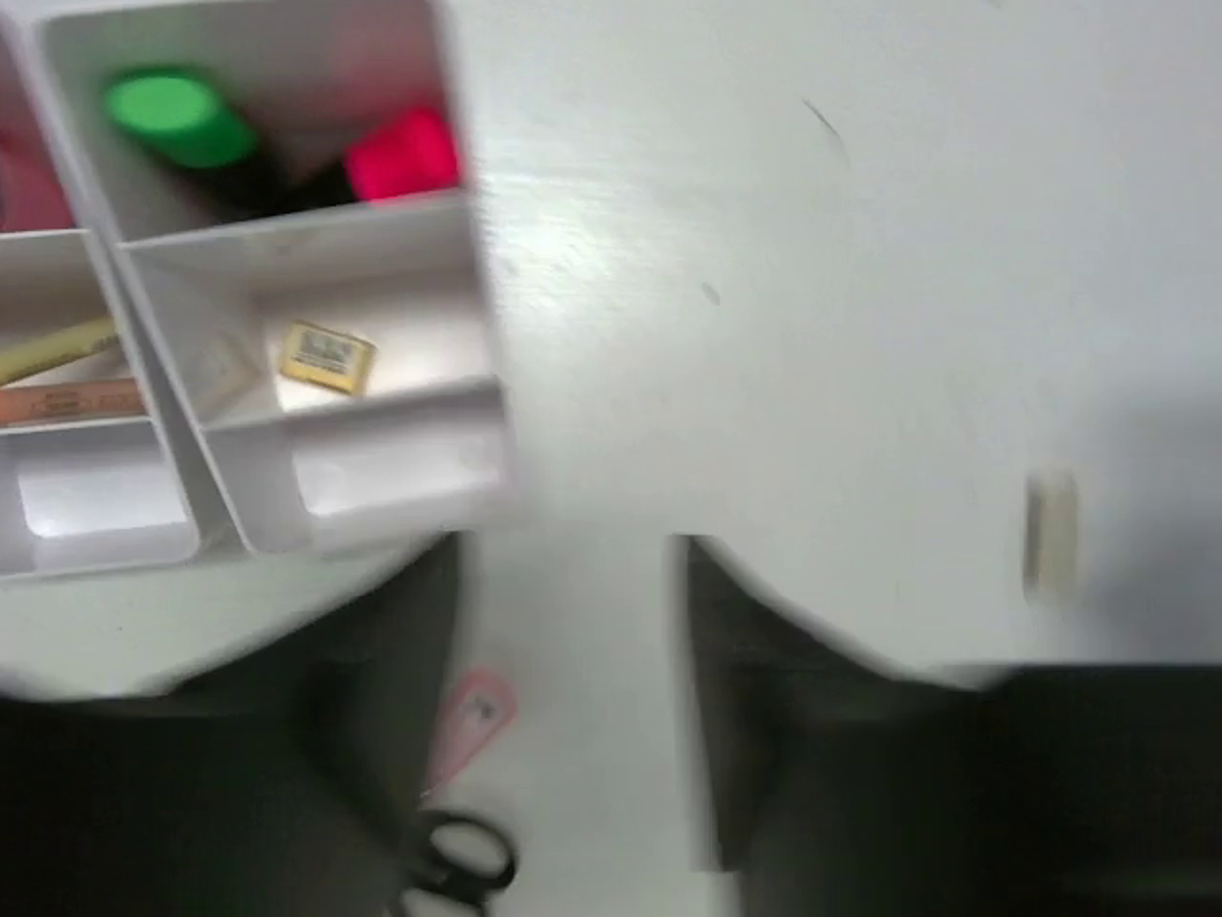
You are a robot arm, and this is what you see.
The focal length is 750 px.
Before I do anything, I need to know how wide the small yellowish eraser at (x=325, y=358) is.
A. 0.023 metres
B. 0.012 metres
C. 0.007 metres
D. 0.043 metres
A
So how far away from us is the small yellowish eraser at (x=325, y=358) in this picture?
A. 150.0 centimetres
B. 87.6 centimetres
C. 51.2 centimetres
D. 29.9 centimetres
D
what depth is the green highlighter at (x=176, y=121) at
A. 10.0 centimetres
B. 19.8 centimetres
B
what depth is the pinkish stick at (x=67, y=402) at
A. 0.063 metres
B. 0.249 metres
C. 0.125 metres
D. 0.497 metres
B
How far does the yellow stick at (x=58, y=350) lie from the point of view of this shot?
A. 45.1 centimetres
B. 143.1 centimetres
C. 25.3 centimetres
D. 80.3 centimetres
C
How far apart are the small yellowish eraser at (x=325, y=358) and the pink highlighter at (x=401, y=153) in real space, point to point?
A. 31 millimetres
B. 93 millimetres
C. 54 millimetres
B
